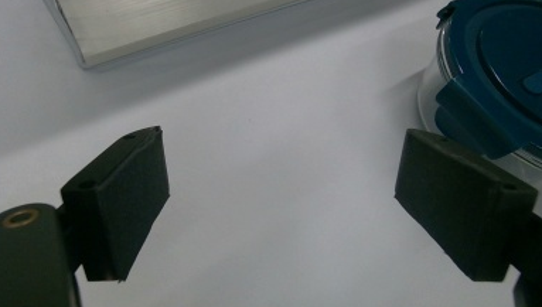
- From pixel <361, 232>, how far is the tub at <507, 74>, in inches? A rough figure will do.
- Just about 5 inches.
- Measure the straight-line distance from pixel <190, 184> to pixel <470, 118>. Give it in inches. A rough figure will do.
- 7 inches
- What distance is the tub at <507, 74> from the camera at, in inches? A rough figure will do.
- Maybe 7 inches.
- What's the distance between pixel <239, 268> and pixel <208, 147>, in inches? A rough figure will do.
- I get 3 inches.
- How far does the camera sit from pixel <190, 184>, in inches? A rough figure will do.
- Looks like 8 inches.
- In this photo, does pixel <470, 118> lie less than 4 inches from the point the shot was taken from? Answer yes or no.
- No.
